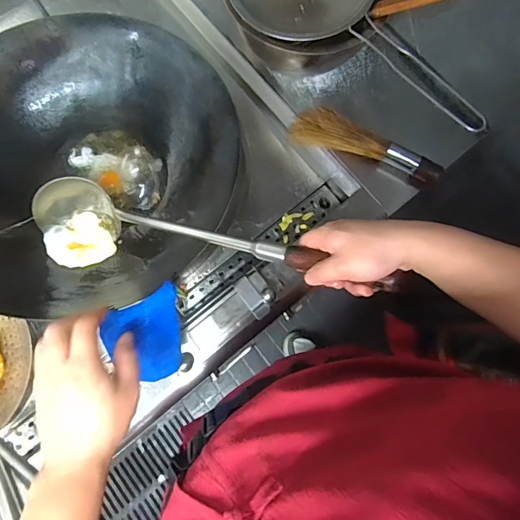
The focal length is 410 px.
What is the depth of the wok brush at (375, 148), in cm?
74.5
